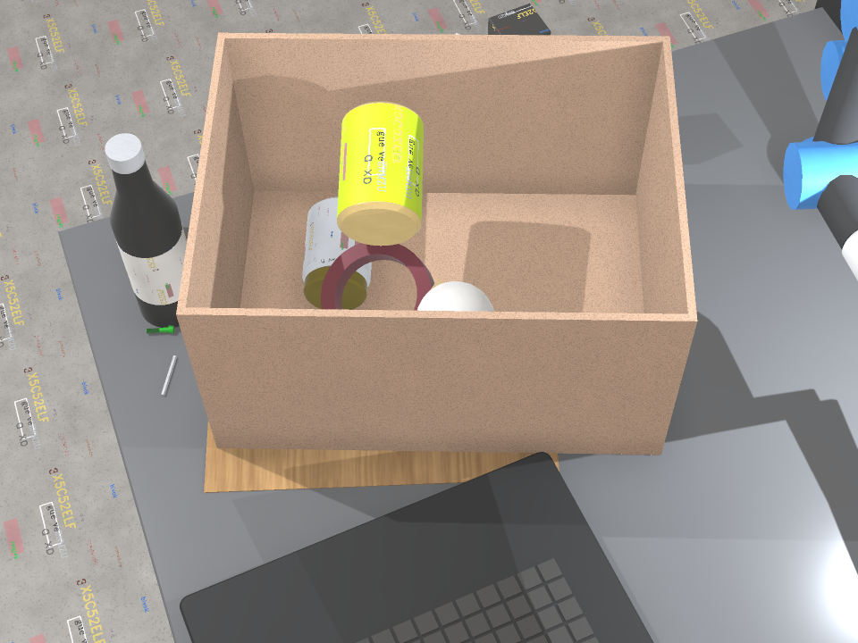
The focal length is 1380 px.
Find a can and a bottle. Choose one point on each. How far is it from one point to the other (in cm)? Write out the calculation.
Can: pixel (381, 173), depth ≈ 118.8 cm
Bottle: pixel (146, 232), depth ≈ 120.0 cm
Gap across the image ≈ 21.1 cm
Depth gap = 120.0 - 118.8 = 1.2 cm
Straight-line distance = √(gap across the image² + depth gap²) = √(21.1² + 1.2²) = 21.1 cm
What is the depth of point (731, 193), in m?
1.401
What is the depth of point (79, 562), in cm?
203.2
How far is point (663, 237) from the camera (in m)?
1.195
